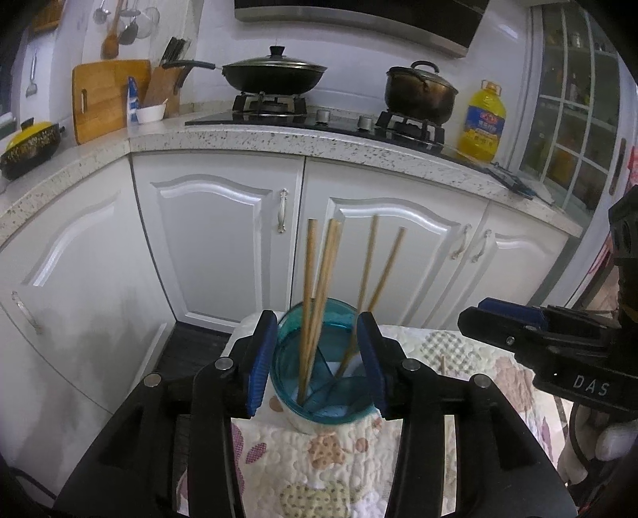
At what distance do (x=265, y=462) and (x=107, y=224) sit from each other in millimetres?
580

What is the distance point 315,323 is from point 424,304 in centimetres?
56.0

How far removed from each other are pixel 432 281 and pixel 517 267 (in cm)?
31.6

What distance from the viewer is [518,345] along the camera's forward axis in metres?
0.088

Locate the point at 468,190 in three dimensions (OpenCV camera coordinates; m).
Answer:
(0.328, -0.150, 0.439)

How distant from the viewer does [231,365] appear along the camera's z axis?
0.250ft

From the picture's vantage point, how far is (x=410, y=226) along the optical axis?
1.754ft

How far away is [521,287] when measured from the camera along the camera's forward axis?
0.631 m

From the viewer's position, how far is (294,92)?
59.3cm

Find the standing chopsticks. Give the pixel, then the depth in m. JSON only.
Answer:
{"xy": [322, 279], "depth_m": 0.239}

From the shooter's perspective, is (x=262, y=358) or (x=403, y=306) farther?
(x=403, y=306)

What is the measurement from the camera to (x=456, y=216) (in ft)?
1.653

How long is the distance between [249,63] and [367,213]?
50.5cm

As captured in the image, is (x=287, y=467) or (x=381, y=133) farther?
(x=381, y=133)

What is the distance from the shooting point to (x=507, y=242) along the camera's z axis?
1.738 ft

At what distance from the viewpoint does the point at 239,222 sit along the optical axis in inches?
21.88

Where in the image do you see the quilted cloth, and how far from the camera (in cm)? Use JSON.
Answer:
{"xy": [339, 458], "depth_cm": 22.6}

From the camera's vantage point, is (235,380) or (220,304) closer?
(235,380)

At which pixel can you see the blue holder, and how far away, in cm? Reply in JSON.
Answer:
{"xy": [319, 370], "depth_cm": 24.9}

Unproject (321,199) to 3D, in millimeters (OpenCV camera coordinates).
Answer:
(14, -129, 512)
